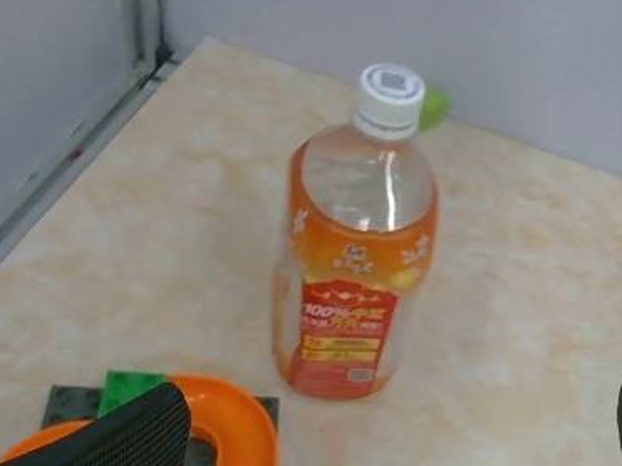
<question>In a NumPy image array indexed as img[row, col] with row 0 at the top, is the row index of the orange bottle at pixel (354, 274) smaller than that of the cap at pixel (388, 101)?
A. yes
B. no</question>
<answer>B</answer>
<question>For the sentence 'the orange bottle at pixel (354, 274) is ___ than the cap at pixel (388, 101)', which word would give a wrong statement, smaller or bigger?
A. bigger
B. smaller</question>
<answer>B</answer>
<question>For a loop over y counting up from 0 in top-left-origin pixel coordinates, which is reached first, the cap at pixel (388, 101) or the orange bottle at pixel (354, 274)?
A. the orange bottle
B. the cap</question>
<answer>B</answer>
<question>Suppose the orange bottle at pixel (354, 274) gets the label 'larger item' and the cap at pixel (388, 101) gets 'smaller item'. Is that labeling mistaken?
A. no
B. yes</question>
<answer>A</answer>
